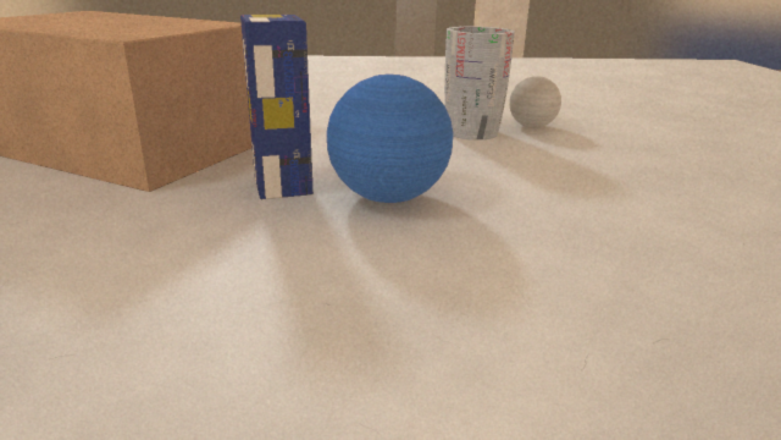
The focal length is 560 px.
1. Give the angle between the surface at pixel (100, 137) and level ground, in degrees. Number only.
90
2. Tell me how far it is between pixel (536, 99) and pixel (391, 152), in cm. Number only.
19.9
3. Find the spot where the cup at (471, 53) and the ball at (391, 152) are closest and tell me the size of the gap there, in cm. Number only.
9.0
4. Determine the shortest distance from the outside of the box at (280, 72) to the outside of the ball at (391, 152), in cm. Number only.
0.9
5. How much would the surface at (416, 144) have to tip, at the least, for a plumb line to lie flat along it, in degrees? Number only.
13
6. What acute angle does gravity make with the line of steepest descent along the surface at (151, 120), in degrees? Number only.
0
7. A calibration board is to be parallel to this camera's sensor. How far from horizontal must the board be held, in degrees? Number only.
65
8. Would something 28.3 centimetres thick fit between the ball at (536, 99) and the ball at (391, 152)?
No
